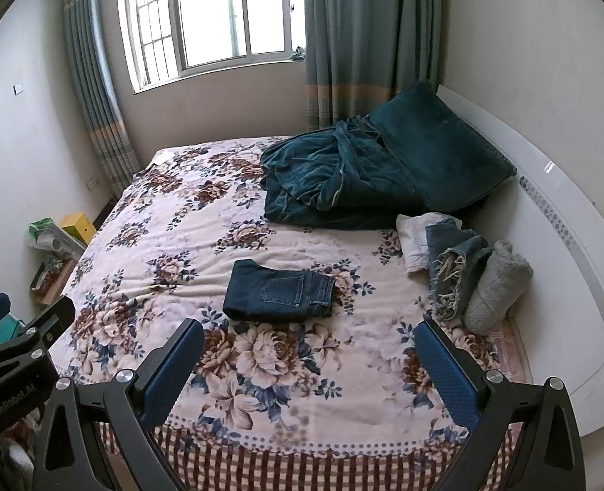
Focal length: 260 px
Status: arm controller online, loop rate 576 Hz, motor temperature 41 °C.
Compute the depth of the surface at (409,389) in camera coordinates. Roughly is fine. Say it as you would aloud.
five hundred sixteen millimetres

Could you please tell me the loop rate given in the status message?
The loop rate is 576 Hz.

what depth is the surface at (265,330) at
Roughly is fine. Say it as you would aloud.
six hundred fifty-nine millimetres

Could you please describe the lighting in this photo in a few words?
Daylight from a bright, overexposed window

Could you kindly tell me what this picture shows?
Black robot grippers reach over a bed with a floral bedspread, where folded jeans, dark teal bedding and a few other fabric items lie near a window with curtains.

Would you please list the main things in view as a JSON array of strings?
["bed", "floral bedspread", "folded jeans", "teal bedding", "teal pillow", "pile of rolled and folded fabric items", "white headboard", "window", "curtains", "robot grippers"]

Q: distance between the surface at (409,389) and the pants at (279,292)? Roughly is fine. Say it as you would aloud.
four hundred forty-six millimetres

